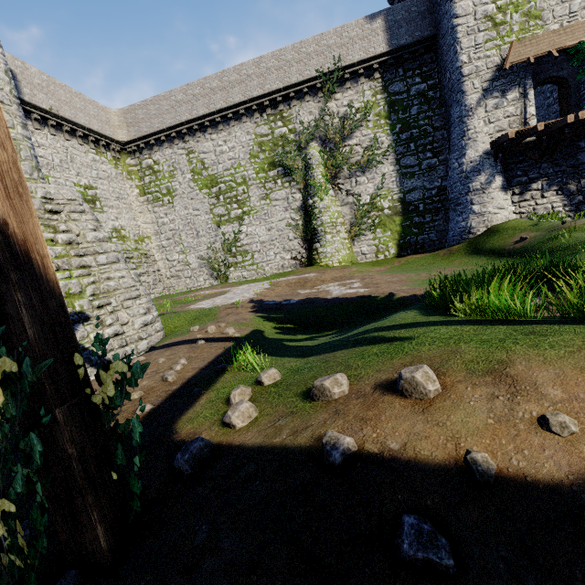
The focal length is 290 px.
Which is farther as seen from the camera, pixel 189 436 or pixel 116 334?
pixel 116 334

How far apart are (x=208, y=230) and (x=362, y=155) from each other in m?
13.5

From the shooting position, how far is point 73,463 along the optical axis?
171 centimetres

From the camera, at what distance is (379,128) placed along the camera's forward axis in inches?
830

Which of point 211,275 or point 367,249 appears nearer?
point 367,249

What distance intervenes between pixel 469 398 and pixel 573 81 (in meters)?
24.7

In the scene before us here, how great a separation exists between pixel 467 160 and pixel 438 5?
9.89 metres

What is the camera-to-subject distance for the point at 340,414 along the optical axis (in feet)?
7.54

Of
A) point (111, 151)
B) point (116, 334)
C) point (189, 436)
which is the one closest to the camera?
point (189, 436)

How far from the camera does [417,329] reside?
143 inches

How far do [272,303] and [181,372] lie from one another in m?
7.74

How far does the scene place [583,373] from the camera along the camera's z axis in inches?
75.1

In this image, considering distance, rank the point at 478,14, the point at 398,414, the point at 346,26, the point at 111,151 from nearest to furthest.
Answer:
the point at 398,414 → the point at 478,14 → the point at 346,26 → the point at 111,151

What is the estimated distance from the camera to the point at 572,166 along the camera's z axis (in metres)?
17.2

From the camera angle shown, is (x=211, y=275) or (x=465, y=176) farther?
(x=211, y=275)

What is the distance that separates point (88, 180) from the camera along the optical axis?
20891 mm

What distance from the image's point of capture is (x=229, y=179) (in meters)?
23.7

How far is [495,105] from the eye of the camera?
17.1 m

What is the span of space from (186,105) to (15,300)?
26717mm

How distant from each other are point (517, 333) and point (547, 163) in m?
21.4

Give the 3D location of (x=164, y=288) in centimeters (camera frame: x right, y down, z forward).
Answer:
(-1118, -36, 2545)

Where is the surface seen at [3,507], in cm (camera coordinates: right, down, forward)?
(-147, 109, 148)

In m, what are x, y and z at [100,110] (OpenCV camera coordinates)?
(-14.83, -14.06, 22.55)
